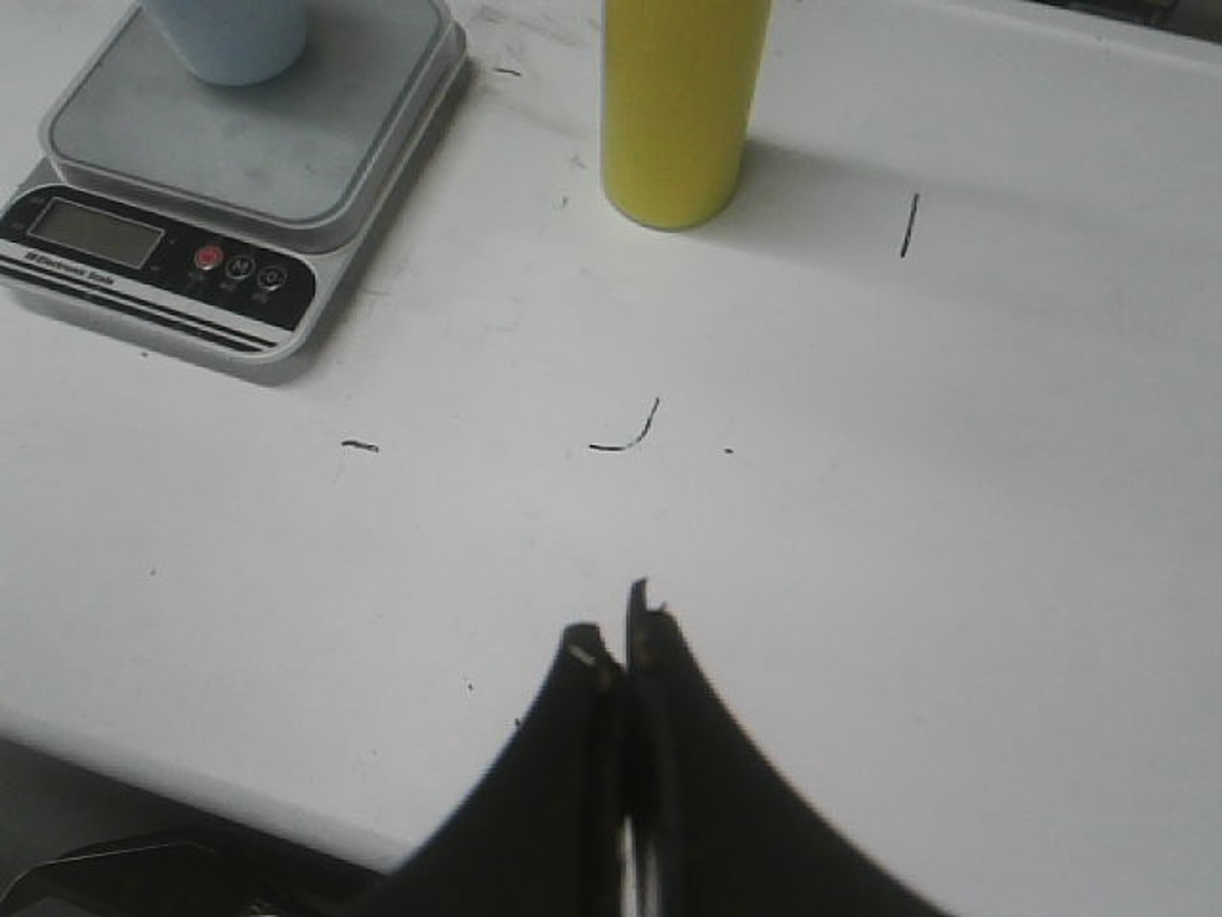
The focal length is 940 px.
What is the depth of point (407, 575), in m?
0.353
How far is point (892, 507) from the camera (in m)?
0.367
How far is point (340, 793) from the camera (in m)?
0.318
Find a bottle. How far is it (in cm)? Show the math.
Location: (678, 106)
Edges: (602, 113), (749, 116)
Size in the image = sqrt((749 - 602)^2 + (116 - 113)^2) = 147 px
True size ≈ 6.1 cm
Depth = focal length * true size / size in the image = 940 * 6.1 / 147 = 39.0 cm
